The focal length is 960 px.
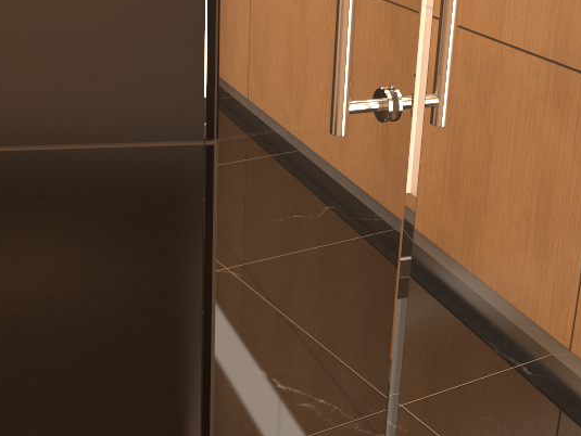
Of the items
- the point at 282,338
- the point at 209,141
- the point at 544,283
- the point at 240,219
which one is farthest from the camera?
the point at 544,283

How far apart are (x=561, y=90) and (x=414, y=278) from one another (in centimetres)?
102

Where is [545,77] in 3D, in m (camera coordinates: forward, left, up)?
(2.94, -0.76, 0.42)

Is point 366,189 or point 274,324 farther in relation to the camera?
point 274,324

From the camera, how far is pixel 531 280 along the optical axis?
314 centimetres

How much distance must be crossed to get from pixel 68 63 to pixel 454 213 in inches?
74.4

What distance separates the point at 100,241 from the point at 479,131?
1.60m

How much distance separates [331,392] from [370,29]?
1.99 ft

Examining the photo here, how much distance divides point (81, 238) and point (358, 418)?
2.91 ft

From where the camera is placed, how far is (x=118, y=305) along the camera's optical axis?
7.28 feet

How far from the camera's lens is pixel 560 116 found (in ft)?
9.51

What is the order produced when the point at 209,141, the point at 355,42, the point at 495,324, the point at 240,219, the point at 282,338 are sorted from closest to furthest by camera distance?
the point at 355,42 < the point at 282,338 < the point at 240,219 < the point at 209,141 < the point at 495,324

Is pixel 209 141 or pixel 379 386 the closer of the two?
pixel 379 386

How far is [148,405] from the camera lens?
7.67 feet

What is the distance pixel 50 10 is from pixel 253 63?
1.57 ft

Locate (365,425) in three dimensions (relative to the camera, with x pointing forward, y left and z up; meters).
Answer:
(1.49, -0.11, -0.31)

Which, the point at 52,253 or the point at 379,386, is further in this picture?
the point at 52,253

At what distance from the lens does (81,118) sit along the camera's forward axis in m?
2.02

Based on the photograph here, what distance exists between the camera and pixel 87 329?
223 cm

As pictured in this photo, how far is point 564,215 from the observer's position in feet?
9.67

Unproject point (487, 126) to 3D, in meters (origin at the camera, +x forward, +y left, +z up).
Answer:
(3.26, -0.65, 0.31)

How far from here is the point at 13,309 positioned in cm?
217

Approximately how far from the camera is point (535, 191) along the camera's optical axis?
3.06 m
